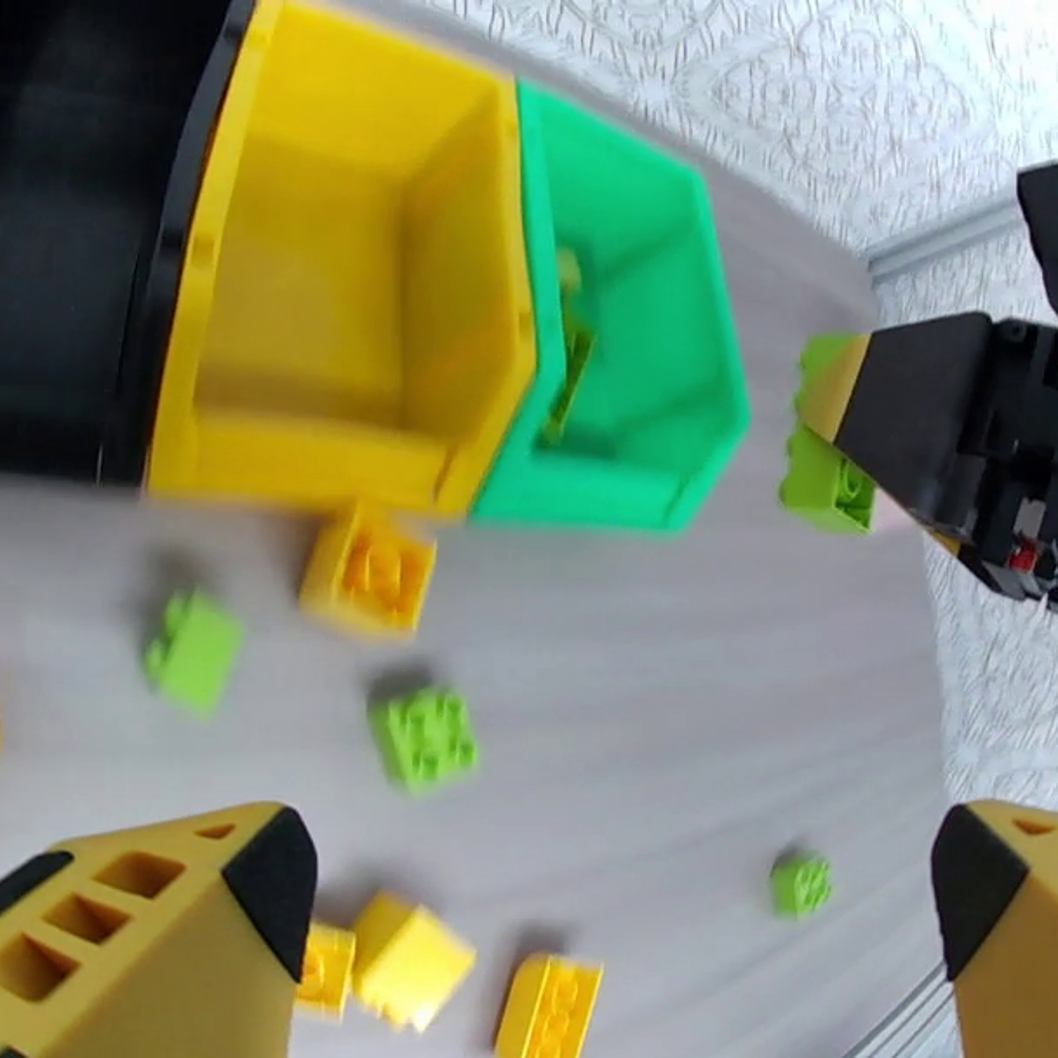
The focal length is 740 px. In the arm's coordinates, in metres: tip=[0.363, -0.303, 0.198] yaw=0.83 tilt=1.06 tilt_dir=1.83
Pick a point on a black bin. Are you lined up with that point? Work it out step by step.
Black bin: at (21, 227)
Where the gripper would land, going straight down: (231, 789)
Error right in the image ≈ -0.131 m
Error up in the image ≈ 0.180 m
Image right, in the arm's axes = (cos(yaw), sin(yaw)) = (cos(0.83), sin(0.83)) = (0.675, 0.738)
Image up, in the arm's axes = (-sin(yaw), cos(yaw)) = (-0.738, 0.675)
Move = error right · image right + error up · image up = -0.131 · (0.675, 0.738) + 0.180 · (-0.738, 0.675) = (-0.221, 0.025) m
Goal = tip + move = (0.363, -0.303) + (-0.221, 0.025) = (0.142, -0.278) m
Distance to move = √((-0.221)² + 0.025²) = 0.222 m
Lined up (within 0.02 m)? 0.222 ≥ 0.02, so no
